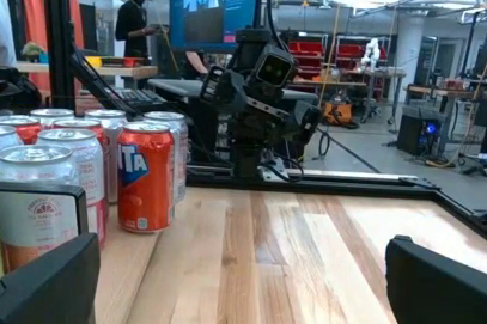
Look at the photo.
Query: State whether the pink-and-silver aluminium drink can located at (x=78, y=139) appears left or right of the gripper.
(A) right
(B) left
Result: B
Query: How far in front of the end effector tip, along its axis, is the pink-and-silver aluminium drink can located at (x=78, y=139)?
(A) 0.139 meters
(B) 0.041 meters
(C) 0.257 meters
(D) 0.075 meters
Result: C
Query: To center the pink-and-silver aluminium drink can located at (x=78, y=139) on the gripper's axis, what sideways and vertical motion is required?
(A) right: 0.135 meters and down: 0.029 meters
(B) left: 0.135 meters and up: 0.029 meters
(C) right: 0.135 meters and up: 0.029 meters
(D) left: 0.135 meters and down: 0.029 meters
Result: D
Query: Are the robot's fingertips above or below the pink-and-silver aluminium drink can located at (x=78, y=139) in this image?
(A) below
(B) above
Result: A
